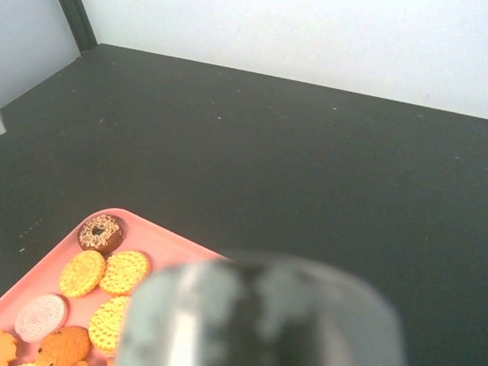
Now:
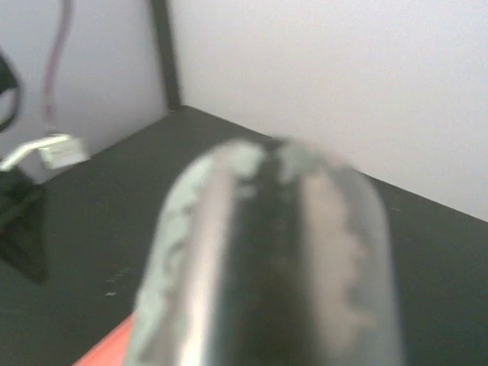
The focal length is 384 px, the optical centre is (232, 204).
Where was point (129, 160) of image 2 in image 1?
[39, 109]
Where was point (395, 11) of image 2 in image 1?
out of view
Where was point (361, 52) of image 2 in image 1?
out of view
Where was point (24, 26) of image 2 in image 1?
out of view
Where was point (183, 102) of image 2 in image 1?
[98, 41]
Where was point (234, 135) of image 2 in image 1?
[156, 66]
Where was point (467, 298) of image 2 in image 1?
[416, 189]
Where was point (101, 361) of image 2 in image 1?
[10, 322]
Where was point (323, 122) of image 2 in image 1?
[248, 33]
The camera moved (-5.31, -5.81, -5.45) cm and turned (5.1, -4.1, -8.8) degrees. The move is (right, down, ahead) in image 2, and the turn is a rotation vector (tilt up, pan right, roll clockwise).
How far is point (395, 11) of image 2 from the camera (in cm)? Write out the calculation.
In image 1: out of view, so can't triangulate
Depth ≈ 48.8 cm
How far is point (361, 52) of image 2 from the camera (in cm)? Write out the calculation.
In image 1: out of view, so can't triangulate
Depth ≈ 54.5 cm
